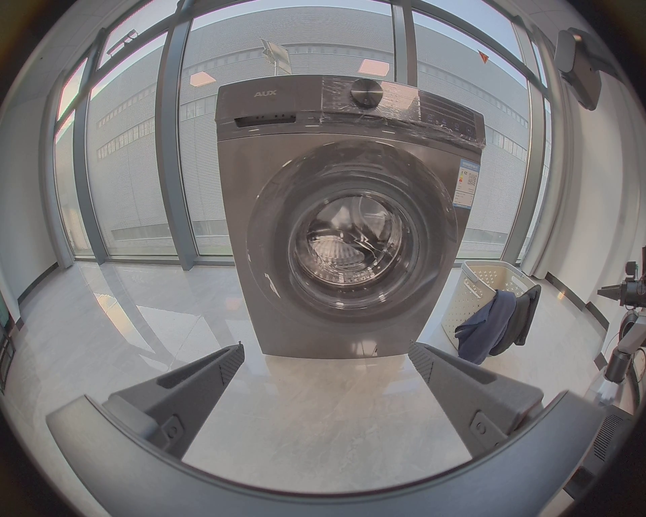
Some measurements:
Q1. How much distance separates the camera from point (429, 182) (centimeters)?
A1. 31.9 cm.

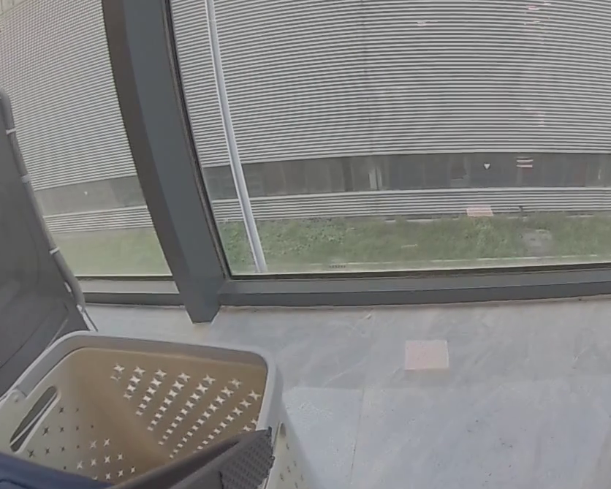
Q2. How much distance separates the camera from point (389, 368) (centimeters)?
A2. 82.9 cm.

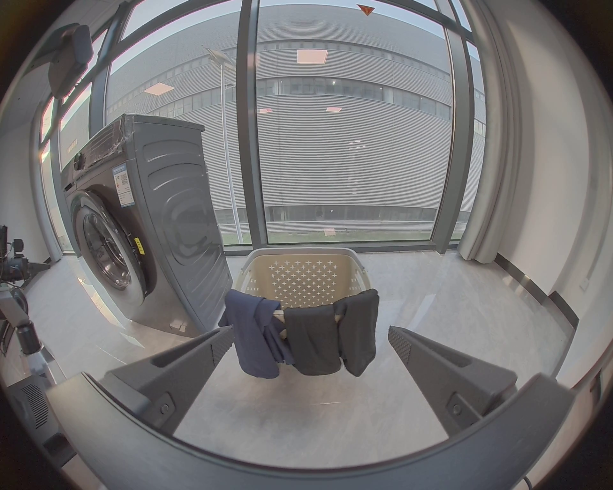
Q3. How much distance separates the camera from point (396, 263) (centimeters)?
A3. 110.7 cm.

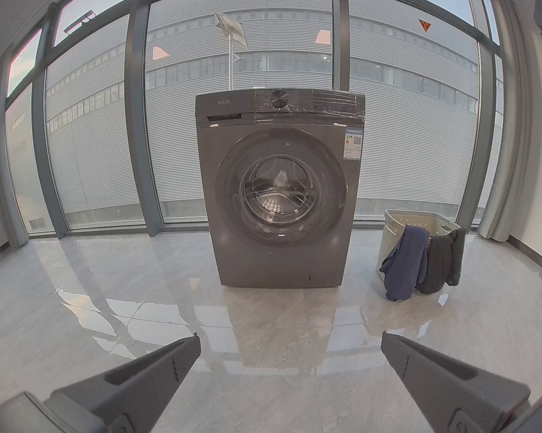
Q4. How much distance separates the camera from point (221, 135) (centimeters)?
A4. 65.4 cm.

